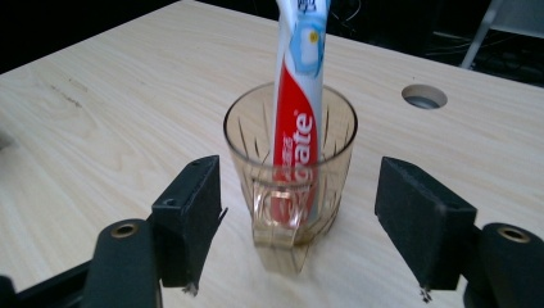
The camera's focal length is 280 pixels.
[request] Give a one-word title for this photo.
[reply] Toothpaste
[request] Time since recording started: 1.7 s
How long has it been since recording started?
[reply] 1.7 s
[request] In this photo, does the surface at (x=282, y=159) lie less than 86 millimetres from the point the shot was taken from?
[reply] no
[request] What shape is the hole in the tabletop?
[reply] Round
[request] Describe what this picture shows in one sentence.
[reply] A red and white Colgate toothpaste tube stands in a clear, brownish cup on a light wooden table, between the two black fingers of a gripper.
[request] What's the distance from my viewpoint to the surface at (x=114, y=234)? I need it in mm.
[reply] 63 millimetres
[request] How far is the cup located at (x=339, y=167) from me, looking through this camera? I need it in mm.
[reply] 153 millimetres
